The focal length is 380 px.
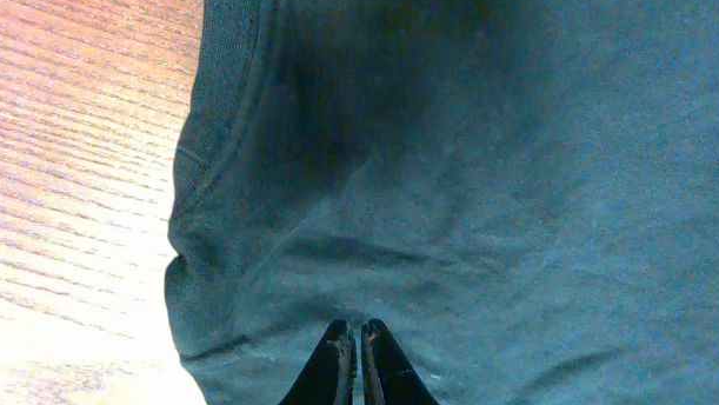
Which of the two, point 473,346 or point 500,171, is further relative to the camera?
point 473,346

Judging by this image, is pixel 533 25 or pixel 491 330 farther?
pixel 491 330

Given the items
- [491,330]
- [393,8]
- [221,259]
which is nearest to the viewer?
[393,8]

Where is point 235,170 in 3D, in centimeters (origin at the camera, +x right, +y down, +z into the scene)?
(-4.4, -1.2, 13.6)

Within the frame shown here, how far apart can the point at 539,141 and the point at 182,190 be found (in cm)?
13.2

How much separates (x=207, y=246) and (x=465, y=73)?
0.111 m

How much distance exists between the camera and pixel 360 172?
0.456 ft

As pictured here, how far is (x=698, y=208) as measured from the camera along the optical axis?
157mm

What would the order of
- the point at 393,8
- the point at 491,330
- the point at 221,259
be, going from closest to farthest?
1. the point at 393,8
2. the point at 221,259
3. the point at 491,330

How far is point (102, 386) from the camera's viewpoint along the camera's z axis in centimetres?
15.5

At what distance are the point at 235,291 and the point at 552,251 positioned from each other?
5.08 inches

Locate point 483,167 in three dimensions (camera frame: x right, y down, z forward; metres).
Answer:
(0.046, -0.013, 0.144)

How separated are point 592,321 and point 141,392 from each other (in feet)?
0.651

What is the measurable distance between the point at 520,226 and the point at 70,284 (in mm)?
175

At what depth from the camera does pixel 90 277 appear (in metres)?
0.143

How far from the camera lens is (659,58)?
13.3 cm

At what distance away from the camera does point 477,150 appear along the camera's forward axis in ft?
0.464

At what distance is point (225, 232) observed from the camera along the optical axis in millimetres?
141

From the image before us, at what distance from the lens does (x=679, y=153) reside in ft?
0.486

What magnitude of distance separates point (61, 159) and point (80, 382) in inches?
3.61

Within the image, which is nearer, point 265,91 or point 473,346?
point 265,91

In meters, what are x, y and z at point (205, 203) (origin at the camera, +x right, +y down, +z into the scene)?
(-0.056, 0.000, 0.138)

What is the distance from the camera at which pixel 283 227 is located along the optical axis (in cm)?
14.2
